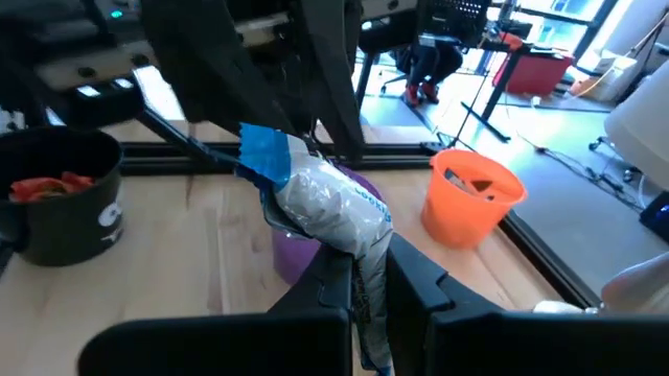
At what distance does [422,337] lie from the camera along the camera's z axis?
61 mm

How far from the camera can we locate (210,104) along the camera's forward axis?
0.146 m

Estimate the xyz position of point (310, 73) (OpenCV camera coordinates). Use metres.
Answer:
(-0.013, -0.048, 0.140)

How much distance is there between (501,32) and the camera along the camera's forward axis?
8.508ft

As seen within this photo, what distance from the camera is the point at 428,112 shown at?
3307 mm

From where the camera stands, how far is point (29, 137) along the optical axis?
39.9 cm

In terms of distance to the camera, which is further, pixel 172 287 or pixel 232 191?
pixel 232 191

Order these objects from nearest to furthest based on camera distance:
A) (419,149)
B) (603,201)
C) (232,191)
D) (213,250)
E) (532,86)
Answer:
(213,250), (232,191), (419,149), (603,201), (532,86)

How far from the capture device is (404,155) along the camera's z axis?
761 mm

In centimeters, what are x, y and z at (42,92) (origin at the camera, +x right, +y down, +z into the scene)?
(-11.4, -3.7, 12.8)

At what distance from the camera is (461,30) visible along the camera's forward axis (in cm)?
224.4

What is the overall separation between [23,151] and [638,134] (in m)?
0.624

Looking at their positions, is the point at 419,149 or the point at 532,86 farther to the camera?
the point at 532,86

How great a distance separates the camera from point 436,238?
56.9 cm

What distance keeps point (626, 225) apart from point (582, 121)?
2.065 metres

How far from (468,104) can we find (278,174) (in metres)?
3.799

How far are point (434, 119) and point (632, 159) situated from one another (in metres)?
3.072

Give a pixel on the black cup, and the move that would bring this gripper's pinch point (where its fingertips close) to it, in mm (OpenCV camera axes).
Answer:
[63, 204], offset (-294, -3, 233)
